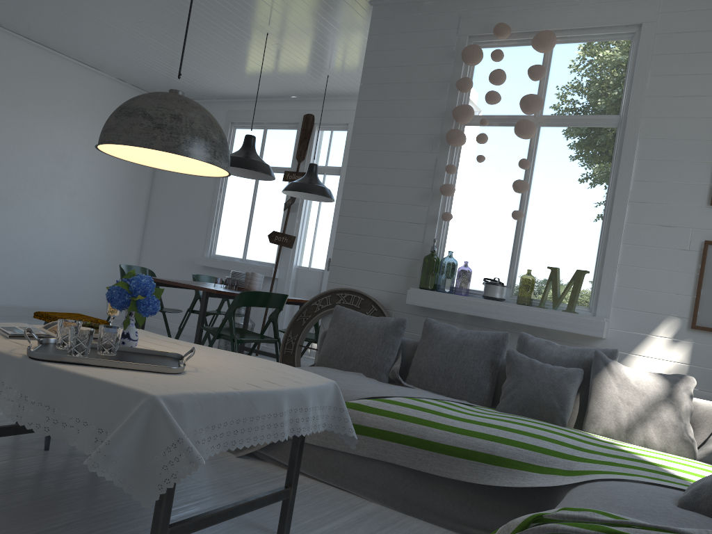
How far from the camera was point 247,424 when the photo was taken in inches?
93.5

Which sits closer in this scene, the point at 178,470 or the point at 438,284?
the point at 178,470

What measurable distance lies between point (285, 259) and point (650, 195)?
5342mm

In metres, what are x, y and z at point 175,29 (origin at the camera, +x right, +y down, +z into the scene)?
(-2.02, -2.79, 6.91)

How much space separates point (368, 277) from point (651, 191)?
225 centimetres

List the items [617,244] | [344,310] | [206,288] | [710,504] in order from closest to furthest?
[710,504] < [617,244] < [344,310] < [206,288]

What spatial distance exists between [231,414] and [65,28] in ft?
22.9

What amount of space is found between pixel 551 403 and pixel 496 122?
231 centimetres

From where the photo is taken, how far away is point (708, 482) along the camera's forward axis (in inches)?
91.8

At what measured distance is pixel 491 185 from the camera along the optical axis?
485 centimetres

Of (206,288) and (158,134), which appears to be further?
(206,288)

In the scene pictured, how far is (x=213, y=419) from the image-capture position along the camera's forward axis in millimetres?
2230

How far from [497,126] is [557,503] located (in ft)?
9.80

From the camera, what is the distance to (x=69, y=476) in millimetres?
3071

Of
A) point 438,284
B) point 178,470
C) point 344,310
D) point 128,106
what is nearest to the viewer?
point 178,470

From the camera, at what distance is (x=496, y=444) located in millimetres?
3211

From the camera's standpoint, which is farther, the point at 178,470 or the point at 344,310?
the point at 344,310

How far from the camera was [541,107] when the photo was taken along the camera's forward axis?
4.58 metres

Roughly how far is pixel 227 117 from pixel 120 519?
7654mm

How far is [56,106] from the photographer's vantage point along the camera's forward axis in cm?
858

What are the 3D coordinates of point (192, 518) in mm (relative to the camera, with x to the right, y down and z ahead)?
(-600, 879, 2258)

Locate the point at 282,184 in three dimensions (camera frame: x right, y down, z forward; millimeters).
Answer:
(-1054, -1345, 8860)

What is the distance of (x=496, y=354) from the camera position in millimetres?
4151
